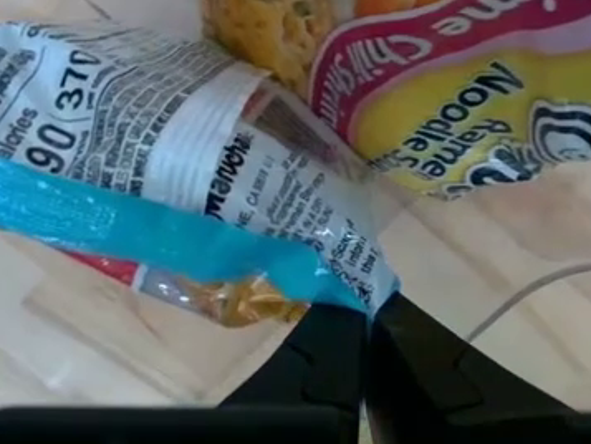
Question: Would you say the spot at pixel (216, 206) lies more than 20 centimeters from where the camera is?
(A) No (B) Yes
Answer: (A) No

Question: Quick one: how much further out is the spot at pixel (181, 400) than the spot at pixel (14, 91)?
(A) 32.5 centimeters (B) 15.0 centimeters (C) 22.0 centimeters
Answer: (B) 15.0 centimeters

Question: Nearer to camera: the spot at pixel (68, 358), or the spot at pixel (30, 436)?
(A) the spot at pixel (68, 358) (B) the spot at pixel (30, 436)
Answer: (B) the spot at pixel (30, 436)

